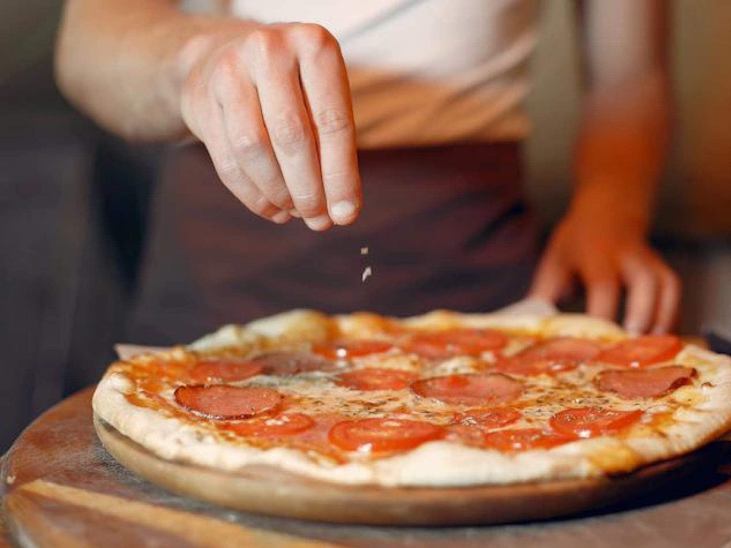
Give me the longest visible dimension of the tomato slice located at 383,434. (in centimetres)
5.8cm or so.
How long is it, the pepperoni slice located at 470,388 in centimetres?
Roughly 6.2cm at its longest.
Checking: how far is the tomato slice located at 383,434 from my camera right now in centimetres?
It's 84.1cm away.
How long is the wooden pizza board located at 388,499 please in centimetres?
Looks like 27.9cm.
